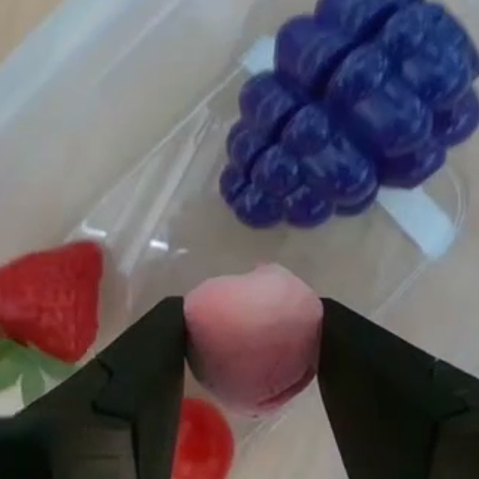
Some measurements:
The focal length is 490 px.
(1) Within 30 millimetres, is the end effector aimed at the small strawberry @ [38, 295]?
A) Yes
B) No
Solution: B) No
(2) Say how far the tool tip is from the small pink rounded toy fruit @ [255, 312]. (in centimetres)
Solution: 1.7 centimetres
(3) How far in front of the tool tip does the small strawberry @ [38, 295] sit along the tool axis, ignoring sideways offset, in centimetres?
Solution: 0.6 centimetres
